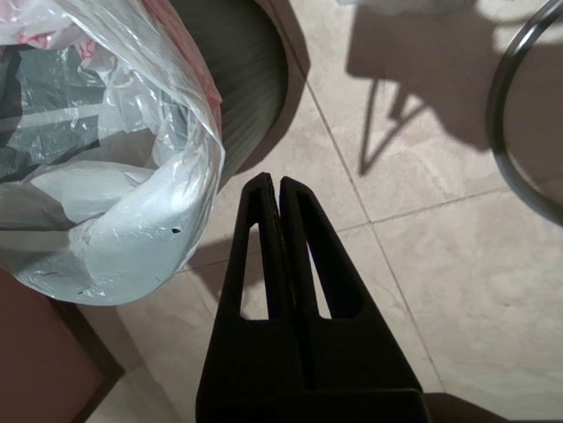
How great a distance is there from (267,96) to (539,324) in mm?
409

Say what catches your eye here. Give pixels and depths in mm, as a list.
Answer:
- bin (249, 92): 365 mm

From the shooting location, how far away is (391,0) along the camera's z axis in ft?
1.23

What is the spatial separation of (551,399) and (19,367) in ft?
2.63

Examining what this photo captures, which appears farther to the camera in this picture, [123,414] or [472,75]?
[123,414]

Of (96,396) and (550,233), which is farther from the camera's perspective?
(96,396)

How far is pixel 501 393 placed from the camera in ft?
1.89

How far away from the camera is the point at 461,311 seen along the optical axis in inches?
21.13

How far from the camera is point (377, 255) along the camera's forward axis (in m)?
0.54

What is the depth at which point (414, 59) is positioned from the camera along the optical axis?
1.369 ft

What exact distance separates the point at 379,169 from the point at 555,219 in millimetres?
181

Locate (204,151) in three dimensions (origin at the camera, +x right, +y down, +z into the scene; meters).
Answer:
(-0.043, -0.033, 0.230)

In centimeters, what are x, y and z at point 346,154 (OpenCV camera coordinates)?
(7.2, -6.5, 48.4)

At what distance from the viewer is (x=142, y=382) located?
2.794 feet

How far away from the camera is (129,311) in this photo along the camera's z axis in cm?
75.9

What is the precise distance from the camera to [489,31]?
389mm

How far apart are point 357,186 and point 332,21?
18.1 centimetres

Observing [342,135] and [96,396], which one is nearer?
[342,135]
